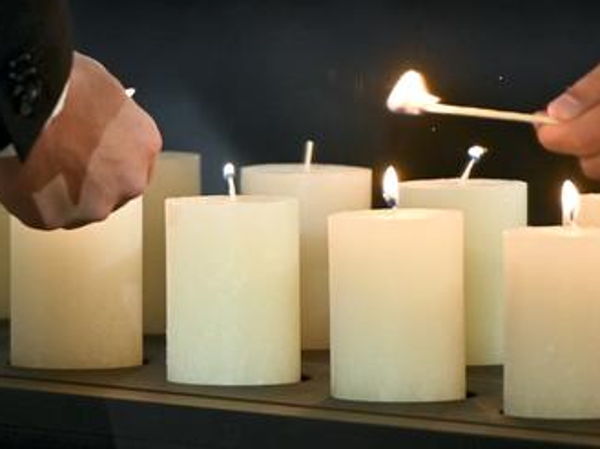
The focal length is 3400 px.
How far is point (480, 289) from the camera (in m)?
1.845
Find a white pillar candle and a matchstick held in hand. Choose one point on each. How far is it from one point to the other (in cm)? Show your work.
White pillar candle: pixel (396, 305), depth: about 173.4 cm
Matchstick held in hand: pixel (429, 103), depth: about 181.5 cm
Difference across the image: about 10.7 cm
Depth difference = 181.5 - 173.4 = 8.1 cm
Distance = sqrt(difference across the image^2 + depth difference^2) = sqrt(10.7^2 + 8.1^2) = 13.4 cm
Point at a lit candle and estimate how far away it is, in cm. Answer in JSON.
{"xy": [571, 320], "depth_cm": 168.4}
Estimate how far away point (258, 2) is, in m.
2.161
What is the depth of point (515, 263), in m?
1.692
